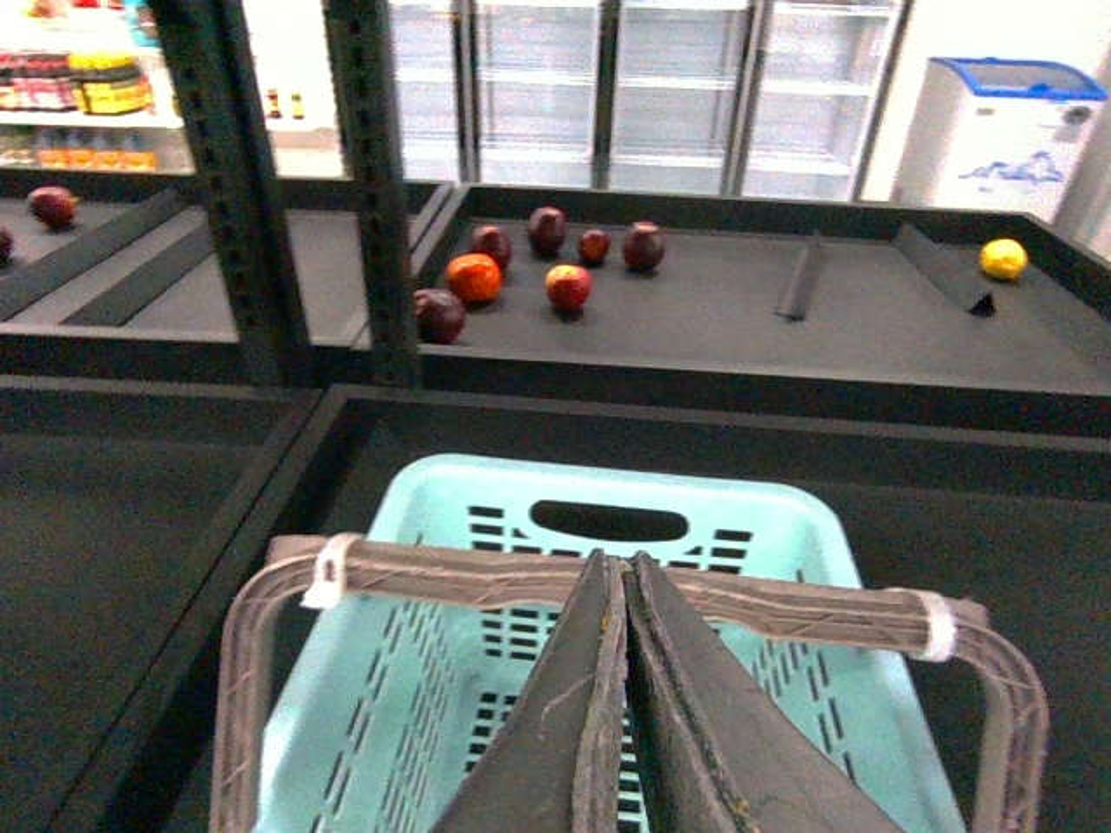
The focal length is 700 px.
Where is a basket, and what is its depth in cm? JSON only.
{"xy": [400, 693], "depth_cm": 41.2}
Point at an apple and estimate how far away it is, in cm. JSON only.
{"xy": [568, 282], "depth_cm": 110.7}
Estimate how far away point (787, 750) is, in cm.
6.3
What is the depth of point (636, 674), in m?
0.086
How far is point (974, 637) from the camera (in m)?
0.230
